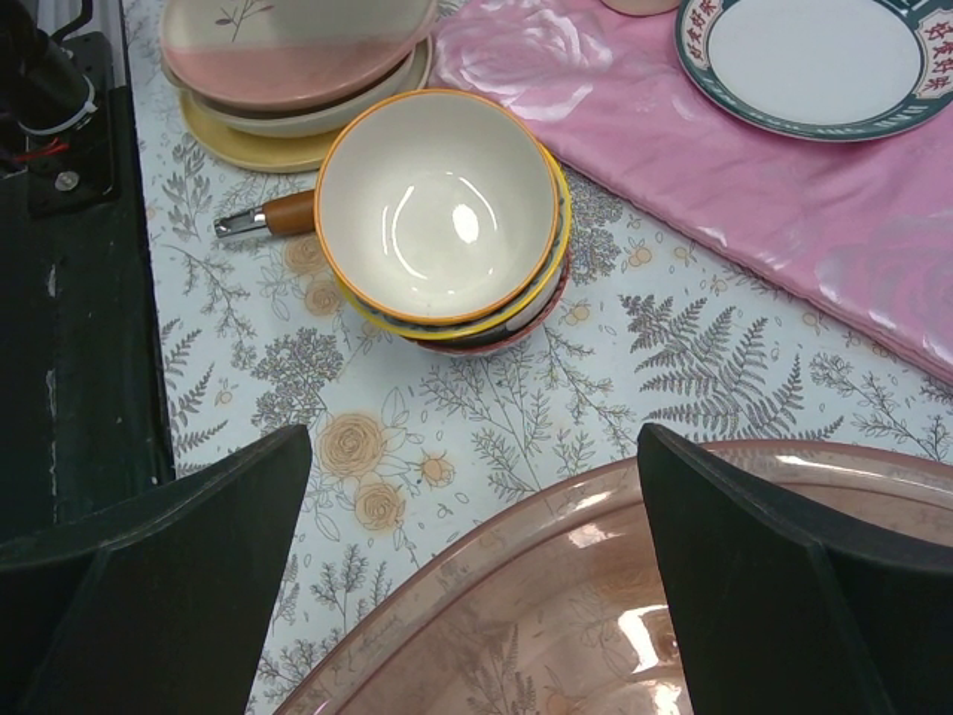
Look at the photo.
Prompt: Which side border of the image, right or left, has less space between it and the cream-and-pink plate seen at [276, 55]?
Response: Left

Prompt: Suppose the arm on whichever side of the frame is closer handles the white blue-rimmed plate seen at [825, 70]. Is that the right-side arm?
Response: Yes

